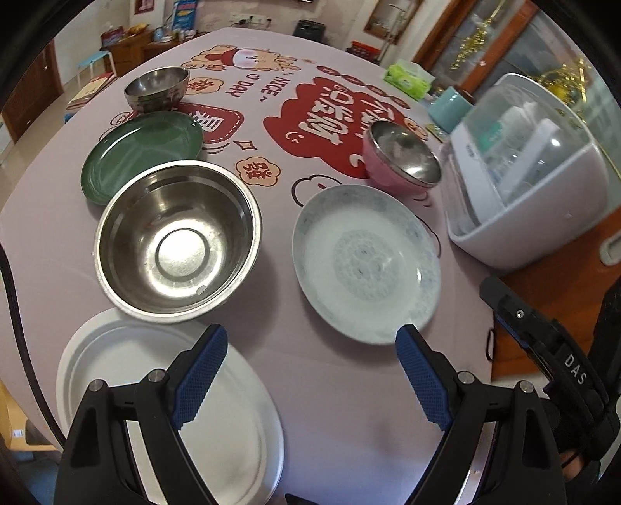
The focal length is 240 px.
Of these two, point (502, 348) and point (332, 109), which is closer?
point (502, 348)

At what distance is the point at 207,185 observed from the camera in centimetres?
20.5

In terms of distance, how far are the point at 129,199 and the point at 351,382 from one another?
276 millimetres

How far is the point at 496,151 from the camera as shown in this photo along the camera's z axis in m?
0.268

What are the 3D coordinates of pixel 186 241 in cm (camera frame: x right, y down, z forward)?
(-12.2, -2.2, 21.5)

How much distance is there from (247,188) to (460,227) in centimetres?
29.3

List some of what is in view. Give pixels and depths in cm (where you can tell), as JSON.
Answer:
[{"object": "small steel bowl", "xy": [157, 87], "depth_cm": 24.9}, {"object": "green tissue pack", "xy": [410, 80], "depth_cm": 50.4}, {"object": "pale blue patterned plate", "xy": [365, 264], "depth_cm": 25.6}, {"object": "clear lid", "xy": [536, 175]}, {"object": "large steel bowl", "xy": [177, 241], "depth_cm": 21.1}, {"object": "green plate", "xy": [144, 154], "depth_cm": 23.1}]

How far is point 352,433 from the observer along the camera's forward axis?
0.617ft

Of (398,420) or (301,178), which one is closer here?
(398,420)

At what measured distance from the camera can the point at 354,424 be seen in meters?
0.192

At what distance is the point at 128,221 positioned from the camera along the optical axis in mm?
176

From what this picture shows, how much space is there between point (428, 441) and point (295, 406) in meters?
0.176

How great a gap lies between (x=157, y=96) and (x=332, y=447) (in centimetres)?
47.5

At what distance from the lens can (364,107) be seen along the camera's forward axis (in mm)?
416

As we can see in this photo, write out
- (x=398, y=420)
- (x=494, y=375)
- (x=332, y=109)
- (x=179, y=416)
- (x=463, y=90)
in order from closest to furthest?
(x=179, y=416)
(x=398, y=420)
(x=494, y=375)
(x=332, y=109)
(x=463, y=90)

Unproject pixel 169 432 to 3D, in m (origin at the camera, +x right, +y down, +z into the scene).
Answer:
(-0.040, 0.048, 0.047)

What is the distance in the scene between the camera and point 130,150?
0.744ft

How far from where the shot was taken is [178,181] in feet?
0.657
